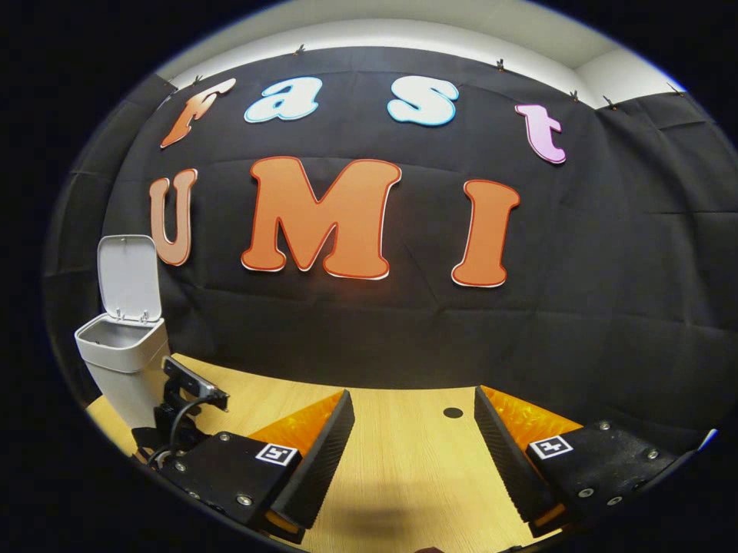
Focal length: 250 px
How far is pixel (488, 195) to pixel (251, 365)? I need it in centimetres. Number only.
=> 81.5
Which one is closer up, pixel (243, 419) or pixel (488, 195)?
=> pixel (243, 419)
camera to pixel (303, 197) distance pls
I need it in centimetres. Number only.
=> 50.9
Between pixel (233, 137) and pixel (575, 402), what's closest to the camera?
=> pixel (233, 137)
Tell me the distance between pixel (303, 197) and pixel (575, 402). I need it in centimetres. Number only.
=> 119.1
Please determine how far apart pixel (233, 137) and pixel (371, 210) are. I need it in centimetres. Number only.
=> 47.2
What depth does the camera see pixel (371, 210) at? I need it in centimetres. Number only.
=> 51.5
